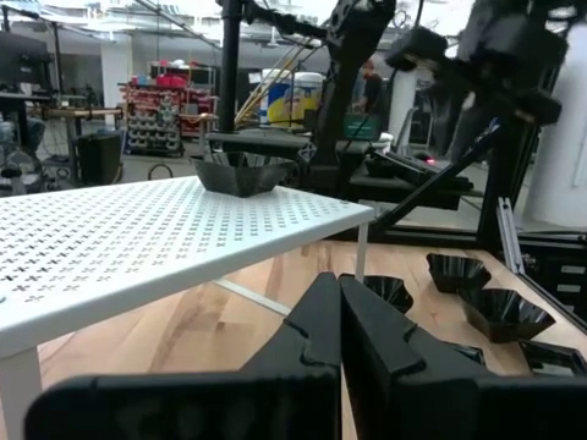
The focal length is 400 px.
Tell me the distance between the spot at (x=488, y=199) and the spot at (x=34, y=187).
(1) 344 millimetres (2) 1405 millimetres (3) 2838 millimetres (4) 695 millimetres
3
Figure out whether the spot at (x=34, y=187) or the spot at (x=259, y=54) is nearer the camera.
(1) the spot at (x=34, y=187) (2) the spot at (x=259, y=54)
1
In terms of depth, which comes first from the camera: the spot at (x=488, y=199) or the spot at (x=547, y=397)?
(1) the spot at (x=547, y=397) (2) the spot at (x=488, y=199)
1
Distance from the spot at (x=489, y=83) to the spot at (x=543, y=175)?
(1) 1098 millimetres (2) 3300 millimetres (3) 634 millimetres (4) 1904 millimetres
2
How much farther off is the spot at (x=543, y=175) than the spot at (x=462, y=241)?
(1) 11439 millimetres (2) 25158 millimetres (3) 5201 millimetres (4) 2365 millimetres
4
